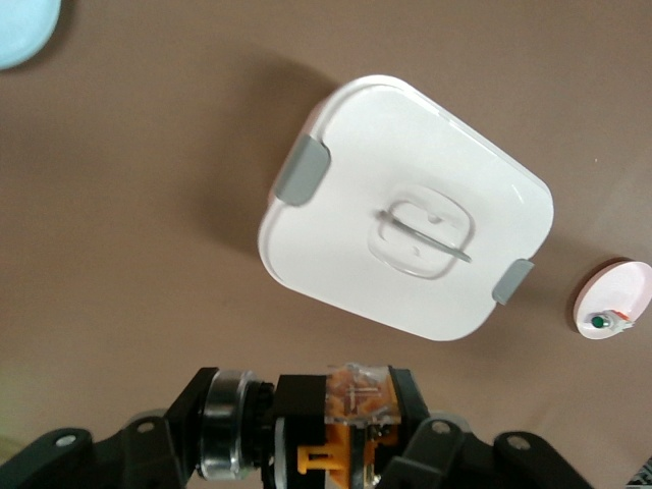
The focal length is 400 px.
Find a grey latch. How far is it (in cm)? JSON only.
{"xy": [304, 170], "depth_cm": 36.9}
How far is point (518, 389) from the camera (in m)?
0.859
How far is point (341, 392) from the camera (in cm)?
12.7
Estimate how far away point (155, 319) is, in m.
0.565
